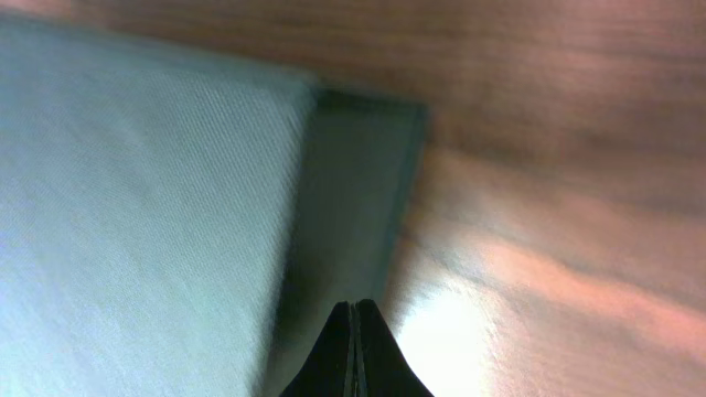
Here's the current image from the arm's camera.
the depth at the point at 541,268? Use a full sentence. The point at 541,268 appears at a camera distance of 0.127 metres.
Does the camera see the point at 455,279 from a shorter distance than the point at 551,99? no
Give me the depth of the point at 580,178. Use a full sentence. The camera is separated from the point at 580,178 by 0.116 metres.
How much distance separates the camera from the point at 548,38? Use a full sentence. From the lens, the point at 548,38 is about 0.113 metres away.
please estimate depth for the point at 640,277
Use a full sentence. The distance from the camera to the point at 640,277 comes out to 0.114 metres.
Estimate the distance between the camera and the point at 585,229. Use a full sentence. From the viewpoint of this photo, the point at 585,229 is 0.119 metres away.
